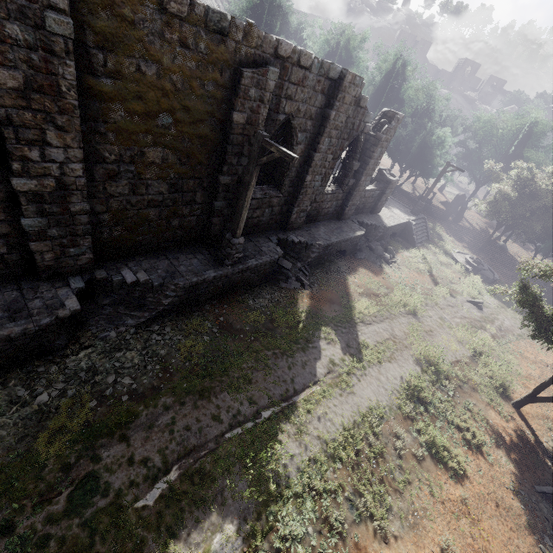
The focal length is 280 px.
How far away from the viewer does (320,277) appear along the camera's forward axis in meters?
14.8

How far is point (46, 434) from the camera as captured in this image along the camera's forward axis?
5840 mm

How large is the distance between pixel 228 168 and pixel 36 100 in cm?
505

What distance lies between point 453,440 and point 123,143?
13759 millimetres

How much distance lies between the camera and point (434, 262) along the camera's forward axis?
2169 cm

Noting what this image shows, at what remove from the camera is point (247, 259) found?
1141cm

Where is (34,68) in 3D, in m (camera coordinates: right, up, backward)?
(-4.40, 3.78, -5.04)

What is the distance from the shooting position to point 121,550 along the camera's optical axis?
16.5 feet

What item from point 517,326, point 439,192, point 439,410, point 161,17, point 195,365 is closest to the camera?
point 161,17

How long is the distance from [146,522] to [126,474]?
3.22 feet

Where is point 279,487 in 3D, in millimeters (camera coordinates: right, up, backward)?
(73, -5065, -6629)

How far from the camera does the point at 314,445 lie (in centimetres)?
769

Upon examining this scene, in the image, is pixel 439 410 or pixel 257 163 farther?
pixel 439 410

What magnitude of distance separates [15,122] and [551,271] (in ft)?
56.7

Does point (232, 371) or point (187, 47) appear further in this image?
point (232, 371)

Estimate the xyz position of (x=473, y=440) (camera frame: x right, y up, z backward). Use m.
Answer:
(7.03, -5.86, -9.89)

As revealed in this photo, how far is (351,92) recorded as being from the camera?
435 inches

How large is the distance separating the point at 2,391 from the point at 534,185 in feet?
120

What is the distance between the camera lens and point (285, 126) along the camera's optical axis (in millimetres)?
10734

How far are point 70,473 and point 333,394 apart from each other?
277 inches

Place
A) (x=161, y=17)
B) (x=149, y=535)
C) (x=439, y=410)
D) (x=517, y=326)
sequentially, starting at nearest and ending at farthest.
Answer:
(x=149, y=535) → (x=161, y=17) → (x=439, y=410) → (x=517, y=326)

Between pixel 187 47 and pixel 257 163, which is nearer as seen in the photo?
pixel 187 47

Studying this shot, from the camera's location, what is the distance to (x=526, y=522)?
8172 mm
